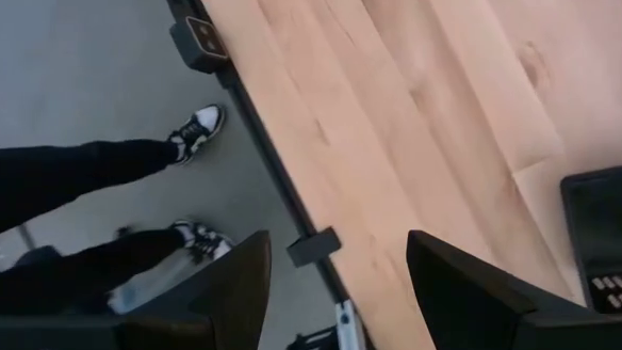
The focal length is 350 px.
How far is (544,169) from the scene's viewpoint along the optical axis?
303mm

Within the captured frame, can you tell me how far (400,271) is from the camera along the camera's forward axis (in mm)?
355

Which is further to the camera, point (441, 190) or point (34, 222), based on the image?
point (34, 222)

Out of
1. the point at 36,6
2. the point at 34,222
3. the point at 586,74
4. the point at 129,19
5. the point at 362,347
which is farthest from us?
the point at 34,222

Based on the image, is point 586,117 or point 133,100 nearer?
point 586,117

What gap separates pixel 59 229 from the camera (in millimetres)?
1662

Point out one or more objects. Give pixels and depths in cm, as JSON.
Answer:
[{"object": "black basket", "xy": [616, 237], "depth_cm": 26.8}]

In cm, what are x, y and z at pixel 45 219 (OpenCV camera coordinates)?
(-131.1, 21.9, 168.5)

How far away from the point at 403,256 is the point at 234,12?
31.9 centimetres

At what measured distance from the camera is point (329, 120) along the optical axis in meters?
0.361

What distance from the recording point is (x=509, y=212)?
0.317m

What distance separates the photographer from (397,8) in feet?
1.074

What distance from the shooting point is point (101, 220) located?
1.563 m

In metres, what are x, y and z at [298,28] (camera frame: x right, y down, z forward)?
(-0.012, -0.152, 0.361)

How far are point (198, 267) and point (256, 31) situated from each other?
1.178 m

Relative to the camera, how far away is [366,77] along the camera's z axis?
34.4 centimetres

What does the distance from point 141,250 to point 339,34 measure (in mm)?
913

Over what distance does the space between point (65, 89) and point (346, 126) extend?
5.433 ft
